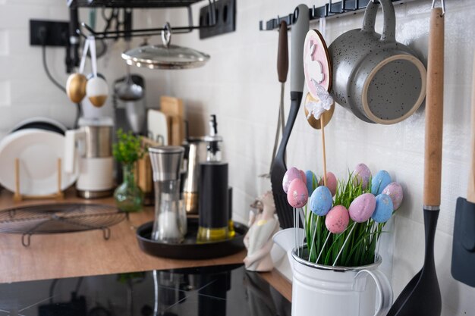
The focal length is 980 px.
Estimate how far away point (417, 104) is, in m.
1.36
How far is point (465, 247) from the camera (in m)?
1.26
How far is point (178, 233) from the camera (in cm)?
189.0
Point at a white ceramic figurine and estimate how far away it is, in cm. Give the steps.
Location: (261, 236)
Edge pixels: (256, 270), (268, 192)
Apparent span = √((268 - 256)² + (270 - 192)²) = 79 px
Real span ≈ 14.3 cm
Distance from the camera = focal length · real span / apparent span = 980 · 14.3 / 79 = 177.4 cm
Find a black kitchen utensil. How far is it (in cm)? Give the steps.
Location: (294, 107)
Edge pixels: (281, 226), (302, 4)
Apparent span = √((302 - 281)² + (226 - 4)²) = 223 px
Real span ≈ 36.2 cm
Distance from the camera = focal length · real span / apparent span = 980 · 36.2 / 223 = 159.1 cm
